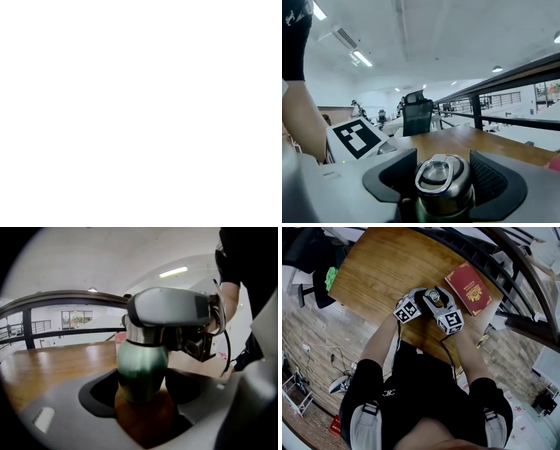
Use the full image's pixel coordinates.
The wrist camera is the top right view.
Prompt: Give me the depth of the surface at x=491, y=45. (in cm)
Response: 282.6 centimetres

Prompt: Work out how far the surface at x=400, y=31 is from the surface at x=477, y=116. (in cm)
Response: 334.8 centimetres

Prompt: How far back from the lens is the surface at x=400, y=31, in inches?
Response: 98.2 inches

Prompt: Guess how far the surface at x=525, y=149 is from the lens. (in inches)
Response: 7.1 inches

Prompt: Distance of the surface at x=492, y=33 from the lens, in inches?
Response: 86.1 inches

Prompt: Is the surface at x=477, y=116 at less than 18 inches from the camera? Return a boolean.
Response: false

